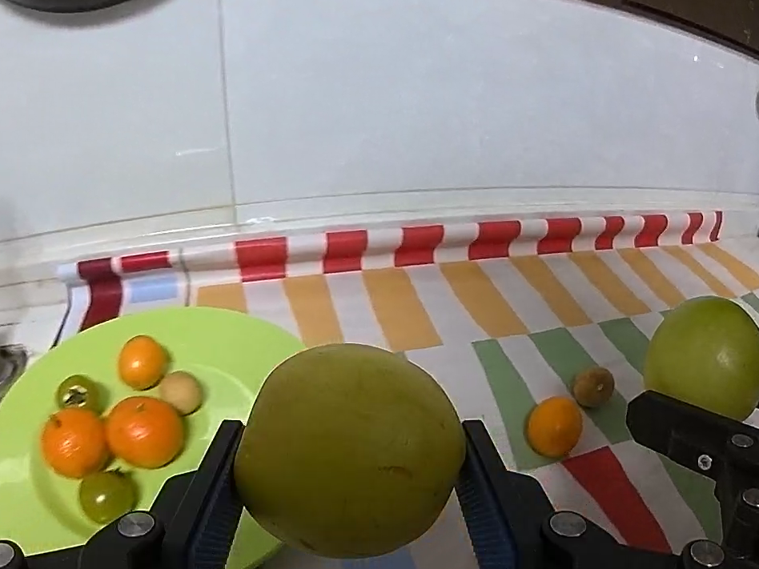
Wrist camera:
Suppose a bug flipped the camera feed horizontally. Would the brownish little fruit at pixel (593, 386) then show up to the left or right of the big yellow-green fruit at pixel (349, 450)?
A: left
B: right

A

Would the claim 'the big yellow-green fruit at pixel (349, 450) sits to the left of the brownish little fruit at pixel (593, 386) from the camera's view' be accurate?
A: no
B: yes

B

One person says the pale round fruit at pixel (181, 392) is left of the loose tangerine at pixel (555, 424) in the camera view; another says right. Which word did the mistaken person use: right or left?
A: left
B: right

B

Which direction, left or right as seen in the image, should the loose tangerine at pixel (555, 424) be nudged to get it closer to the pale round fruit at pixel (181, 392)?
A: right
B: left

B

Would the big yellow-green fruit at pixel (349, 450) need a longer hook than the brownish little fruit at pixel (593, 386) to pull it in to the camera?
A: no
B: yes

A

